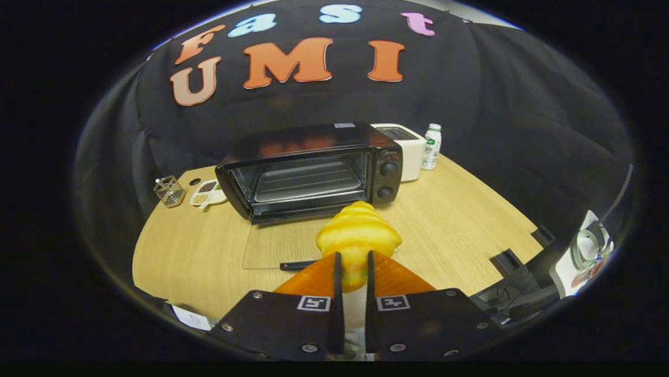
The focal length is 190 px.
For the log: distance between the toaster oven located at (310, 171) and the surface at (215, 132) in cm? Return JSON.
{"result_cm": 65.9}
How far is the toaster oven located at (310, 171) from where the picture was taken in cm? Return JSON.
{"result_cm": 50.7}
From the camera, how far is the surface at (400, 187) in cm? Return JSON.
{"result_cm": 52.6}
